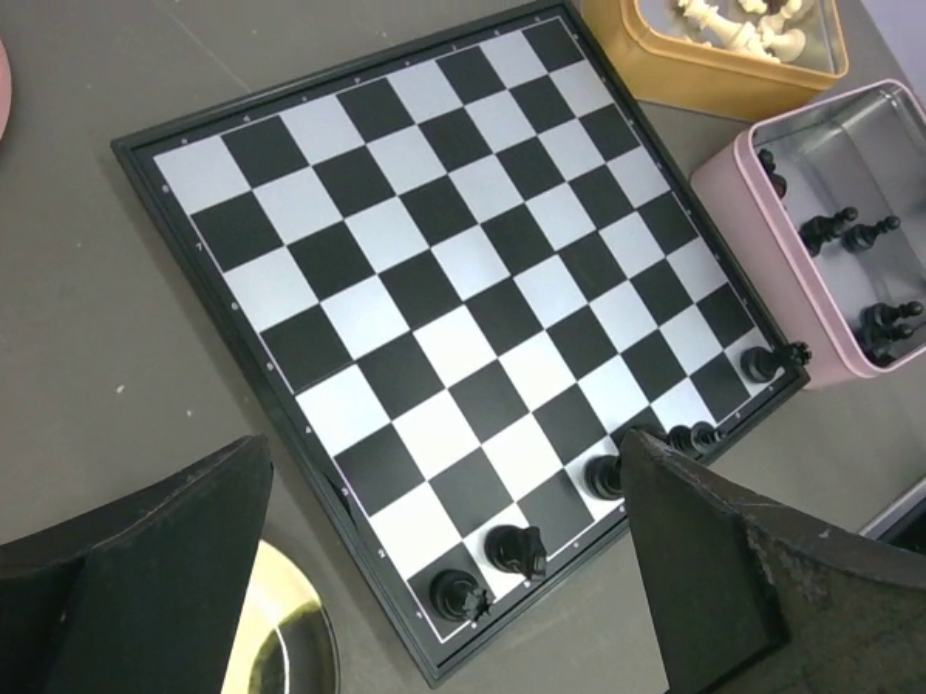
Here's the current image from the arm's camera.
(1) Is nudging the black chessman at (821, 231) to the left in the camera frame the way to close the gap between it and the gripper?
Solution: Yes
(2) If the left half of the photo were blacked out, could you still see the black chessman at (821, 231)?
Solution: Yes
